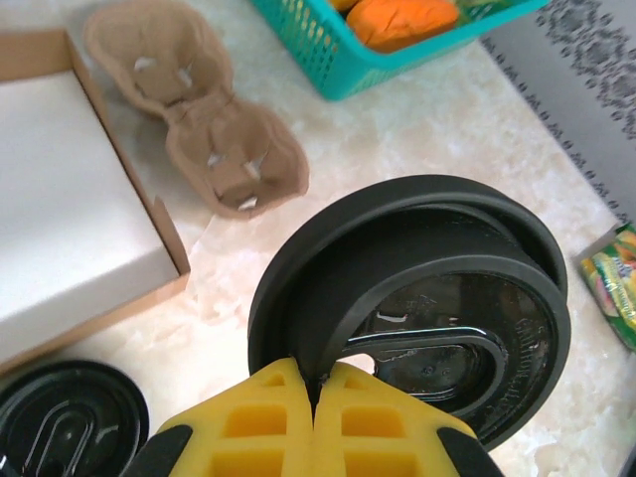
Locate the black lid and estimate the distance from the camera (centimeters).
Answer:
(417, 248), 8.0 centimeters

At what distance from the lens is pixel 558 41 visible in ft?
1.863

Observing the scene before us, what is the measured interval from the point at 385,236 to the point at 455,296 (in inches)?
1.02

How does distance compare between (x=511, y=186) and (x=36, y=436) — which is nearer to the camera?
(x=36, y=436)

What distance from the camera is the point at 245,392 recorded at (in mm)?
76

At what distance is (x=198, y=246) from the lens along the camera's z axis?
1.064ft

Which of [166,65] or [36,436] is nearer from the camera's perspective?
[36,436]

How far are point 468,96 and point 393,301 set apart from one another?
0.514m

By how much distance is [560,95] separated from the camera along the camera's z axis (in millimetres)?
600

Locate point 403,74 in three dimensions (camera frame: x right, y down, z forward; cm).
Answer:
(11.6, -21.0, 48.8)

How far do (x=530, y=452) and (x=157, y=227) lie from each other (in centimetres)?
39.8

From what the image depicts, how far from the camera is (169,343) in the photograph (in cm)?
29.2

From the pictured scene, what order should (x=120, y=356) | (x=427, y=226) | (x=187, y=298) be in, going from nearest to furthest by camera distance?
(x=427, y=226)
(x=120, y=356)
(x=187, y=298)

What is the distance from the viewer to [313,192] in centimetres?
38.2

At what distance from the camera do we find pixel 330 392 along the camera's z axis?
76 millimetres

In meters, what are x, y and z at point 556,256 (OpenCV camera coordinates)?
(0.061, 0.004, 0.097)

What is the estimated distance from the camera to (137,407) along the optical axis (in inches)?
9.57

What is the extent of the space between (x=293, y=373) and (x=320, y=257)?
26 millimetres
